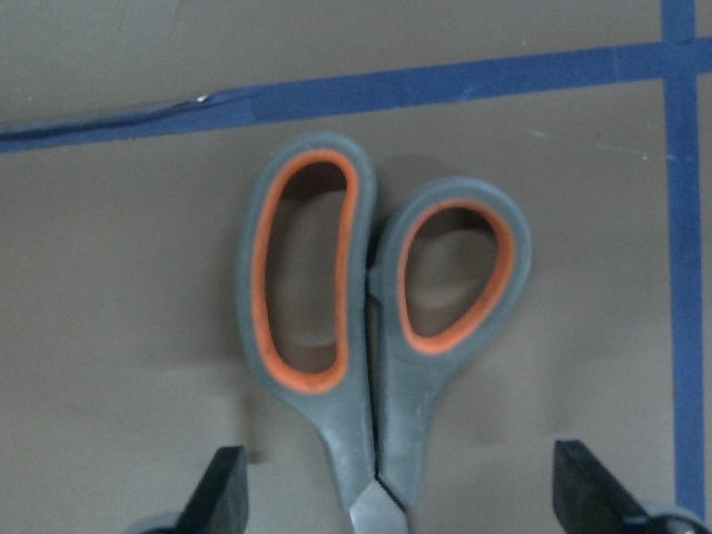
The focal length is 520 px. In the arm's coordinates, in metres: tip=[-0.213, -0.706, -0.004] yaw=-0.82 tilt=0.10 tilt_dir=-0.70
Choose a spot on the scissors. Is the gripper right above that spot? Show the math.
Scissors: pixel (376, 466)
Where the gripper would land: (396, 454)
Offset right in the picture ≈ -0.008 m
Offset up in the picture ≈ 0.000 m
Picture right, in the arm's axes = (cos(yaw), sin(yaw)) = (cos(-0.82), sin(-0.82)) = (0.682, -0.731)
Picture up, in the arm's axes = (-sin(yaw), cos(yaw)) = (0.731, 0.682)
Move = offset right * picture right + offset up * picture up = -0.008 * (0.682, -0.731) + 0.000 * (0.731, 0.682) = (-0.005, 0.006) m
Goal = tip + move = (-0.213, -0.706) + (-0.005, 0.006) = (-0.218, -0.700) m
Length of the move = sqrt((-0.005)^2 + 0.006^2) = 0.008 m
Lined up (within 0.02 m)? 0.008 < 0.02, so yes
